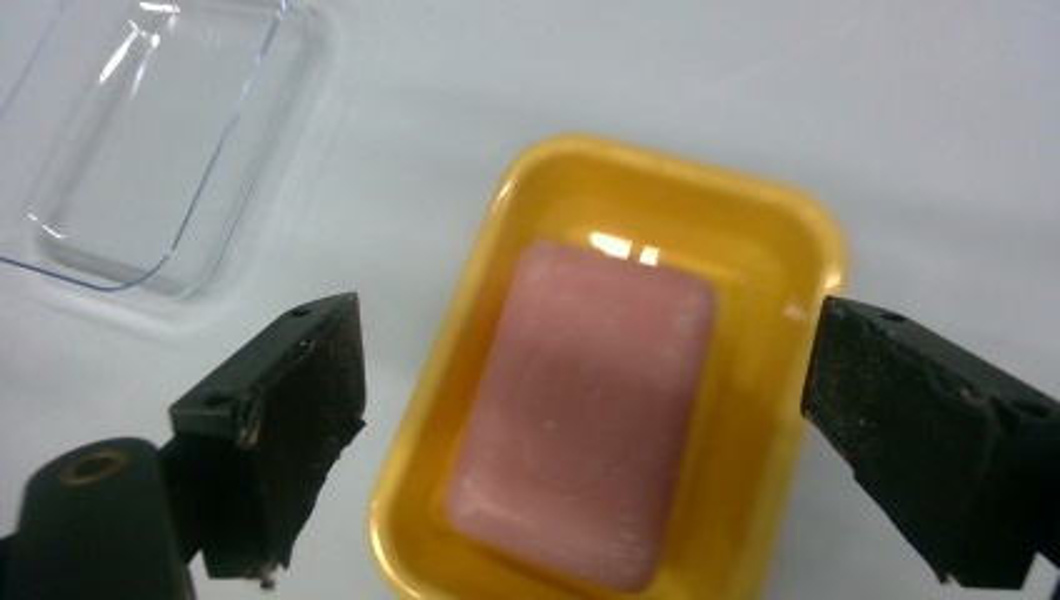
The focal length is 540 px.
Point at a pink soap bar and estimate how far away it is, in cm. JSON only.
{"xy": [568, 458], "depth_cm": 12.6}
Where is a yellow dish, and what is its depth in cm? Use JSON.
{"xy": [608, 196], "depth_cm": 16.0}
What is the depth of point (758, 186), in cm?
14.1
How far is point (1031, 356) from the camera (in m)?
0.153
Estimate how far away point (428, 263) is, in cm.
18.9
